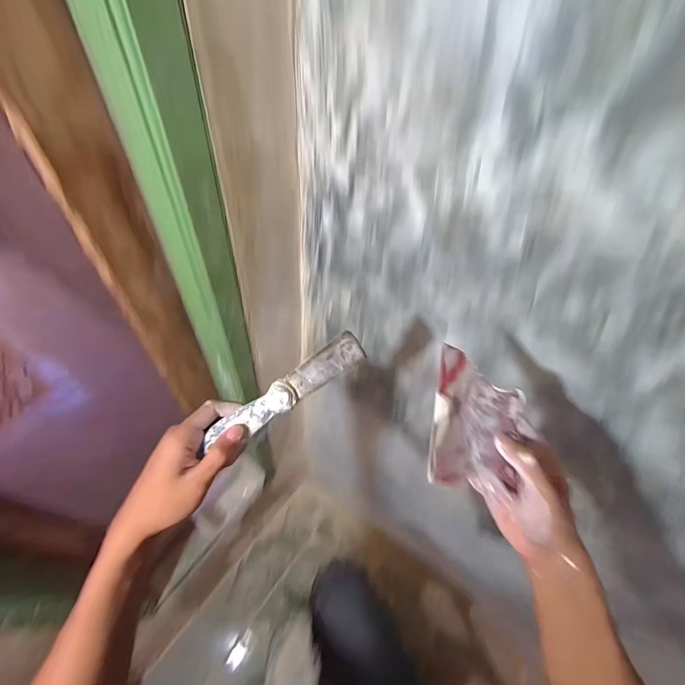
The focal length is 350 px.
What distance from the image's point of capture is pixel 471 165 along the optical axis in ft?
1.107

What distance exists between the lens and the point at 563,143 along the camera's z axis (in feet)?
0.938

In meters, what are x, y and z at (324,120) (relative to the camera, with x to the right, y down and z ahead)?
(-0.021, -0.251, 0.396)

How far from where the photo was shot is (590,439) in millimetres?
480

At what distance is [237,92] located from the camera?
0.336 m

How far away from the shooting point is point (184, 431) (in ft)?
1.109

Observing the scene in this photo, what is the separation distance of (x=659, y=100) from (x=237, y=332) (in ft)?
1.685

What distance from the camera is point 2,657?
0.527 meters

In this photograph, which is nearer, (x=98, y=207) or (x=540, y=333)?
(x=98, y=207)

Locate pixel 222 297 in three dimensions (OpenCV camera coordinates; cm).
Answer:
(-16.5, -6.2, 48.3)

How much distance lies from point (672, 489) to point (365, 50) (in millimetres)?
622

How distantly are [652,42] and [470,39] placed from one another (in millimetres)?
120

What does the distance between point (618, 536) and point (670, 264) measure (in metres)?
0.512

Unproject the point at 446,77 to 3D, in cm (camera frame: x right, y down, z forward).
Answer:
(8.9, -22.7, 30.1)

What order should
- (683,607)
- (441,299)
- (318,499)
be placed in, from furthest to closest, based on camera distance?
(318,499) > (683,607) > (441,299)

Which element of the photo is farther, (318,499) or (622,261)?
(318,499)

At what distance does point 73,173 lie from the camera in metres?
0.332

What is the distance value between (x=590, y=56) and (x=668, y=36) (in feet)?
0.133

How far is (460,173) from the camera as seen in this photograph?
1.142ft

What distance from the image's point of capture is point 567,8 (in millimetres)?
236

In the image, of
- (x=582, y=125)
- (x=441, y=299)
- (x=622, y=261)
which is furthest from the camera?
(x=441, y=299)

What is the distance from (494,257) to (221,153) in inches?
12.09

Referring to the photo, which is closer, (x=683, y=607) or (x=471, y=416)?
(x=471, y=416)
